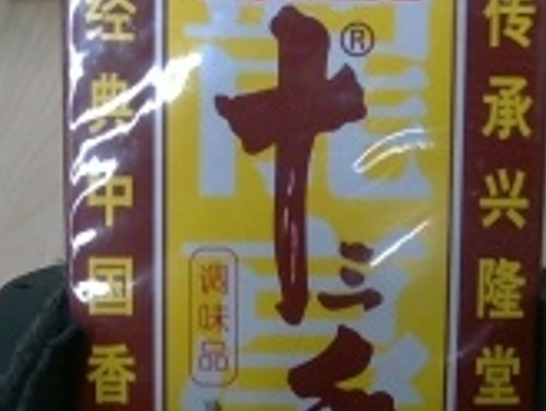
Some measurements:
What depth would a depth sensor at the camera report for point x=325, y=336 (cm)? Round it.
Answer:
8 centimeters.
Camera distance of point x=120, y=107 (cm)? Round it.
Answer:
8 centimeters.
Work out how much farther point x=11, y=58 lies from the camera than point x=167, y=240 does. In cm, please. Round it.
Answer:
24 centimeters.
